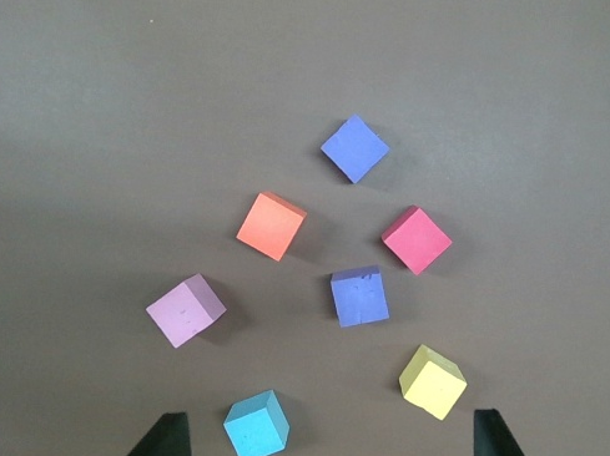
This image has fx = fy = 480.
Could you tell me the side and height adjustment to line the gripper up with the blue block at x=354, y=148? -> right: 0.3 centimeters, then up: 12.0 centimeters
Could you tell me the side and height adjustment to line the gripper up with the orange block at x=268, y=229? -> left: 9.9 centimeters, then up: 2.5 centimeters
Along the approach direction, how far is the blue block at x=354, y=148 past the fingertips? -> 42.1 centimeters
How far does the arm still need to advance before the fingertips are even with the orange block at x=268, y=229? -> 41.9 centimeters
What about the blue cube at x=359, y=300, within 50 centimeters of the jaw tips? Reply YES or NO. -> YES
